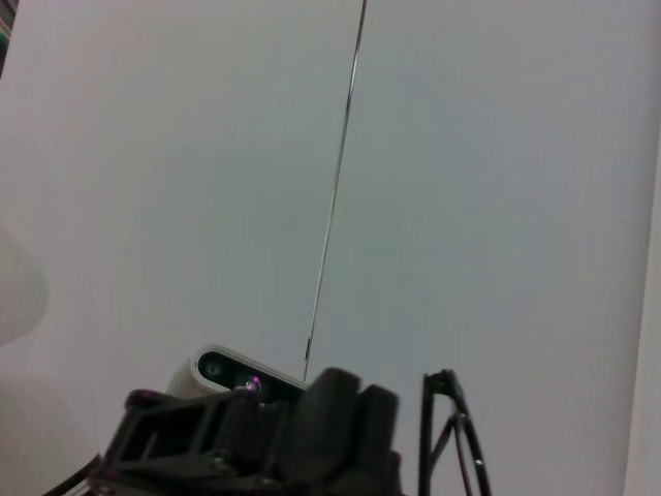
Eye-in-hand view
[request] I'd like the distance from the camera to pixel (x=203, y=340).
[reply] 25.9 inches
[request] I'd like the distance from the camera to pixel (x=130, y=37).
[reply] 27.4 inches
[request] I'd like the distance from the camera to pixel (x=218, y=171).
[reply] 27.0 inches
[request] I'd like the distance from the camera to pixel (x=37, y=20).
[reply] 27.4 inches
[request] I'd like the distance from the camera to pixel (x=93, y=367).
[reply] 25.7 inches
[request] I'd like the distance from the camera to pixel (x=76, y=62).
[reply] 27.3 inches
